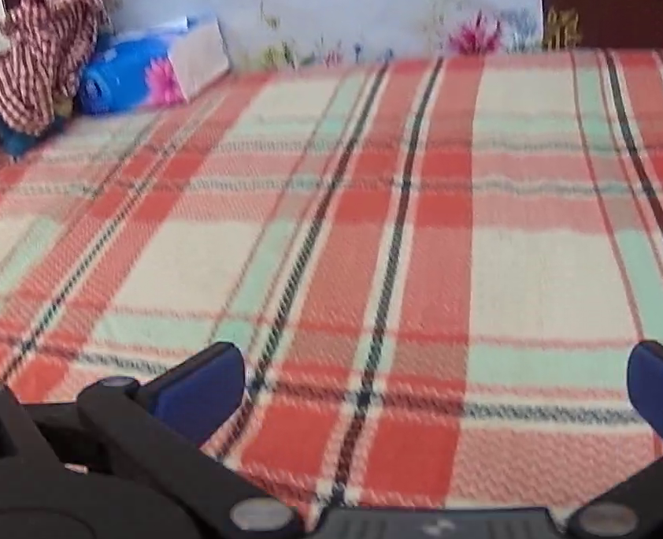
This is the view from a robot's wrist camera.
the plaid cloth at <419, 187> depth ... 14 inches
nearest to cam (the surface at <620, 109>|the surface at <267, 436>) ... The surface at <267, 436>
proximity winner the surface at <314, 206> vs the surface at <29, 8> ... The surface at <314, 206>
spatial distance the surface at <46, 204> to the plaid cloth at <419, 187> ... 12 inches
the surface at <260, 371> distance to camera ... 10 inches
camera range to the surface at <437, 216> ... 13 inches
